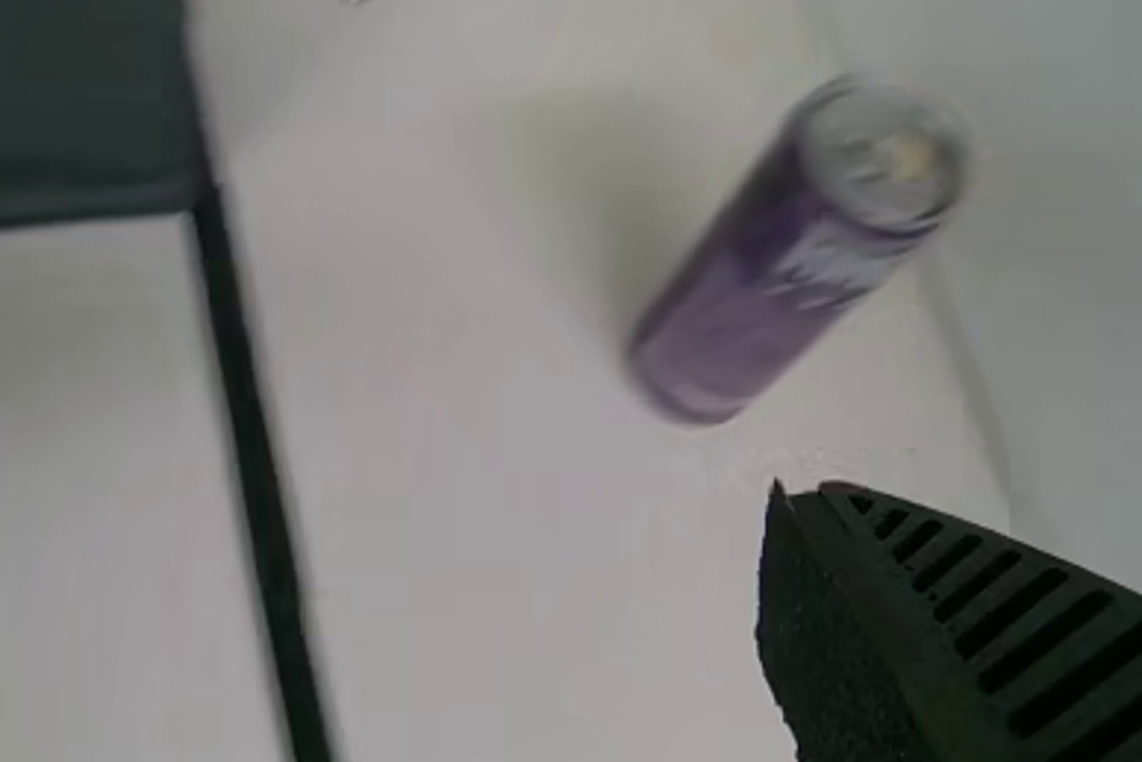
### narrower than 3 cm, the purple can?
No.

### Need depth of the purple can from the camera.
38.6 cm.

